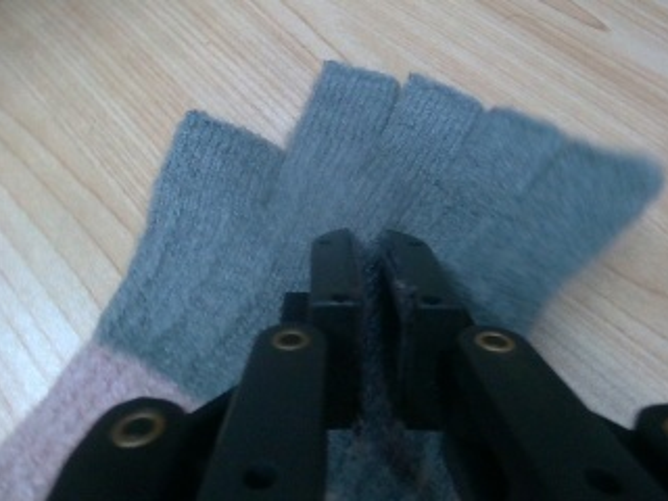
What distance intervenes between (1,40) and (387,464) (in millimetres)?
180

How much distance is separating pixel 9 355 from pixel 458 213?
115 millimetres

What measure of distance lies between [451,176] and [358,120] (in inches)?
1.11

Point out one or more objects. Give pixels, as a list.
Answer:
- pink cuff (86, 424)

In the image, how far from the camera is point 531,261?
96 millimetres

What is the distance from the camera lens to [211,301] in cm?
9.3

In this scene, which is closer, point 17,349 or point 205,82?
point 17,349

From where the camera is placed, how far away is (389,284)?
84mm

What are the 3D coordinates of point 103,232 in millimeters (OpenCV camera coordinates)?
(-64, -5, 124)

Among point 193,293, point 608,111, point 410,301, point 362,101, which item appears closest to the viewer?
point 410,301

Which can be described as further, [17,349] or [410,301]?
[17,349]

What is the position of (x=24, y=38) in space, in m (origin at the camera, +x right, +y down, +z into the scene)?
(-0.107, -0.073, 0.152)

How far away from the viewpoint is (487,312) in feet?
0.310

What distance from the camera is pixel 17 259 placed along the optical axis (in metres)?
0.122

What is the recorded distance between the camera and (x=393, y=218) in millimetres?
100

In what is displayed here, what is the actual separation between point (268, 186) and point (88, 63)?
0.093 meters

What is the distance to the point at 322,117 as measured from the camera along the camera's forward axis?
0.387 feet

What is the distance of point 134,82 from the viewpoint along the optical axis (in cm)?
14.4
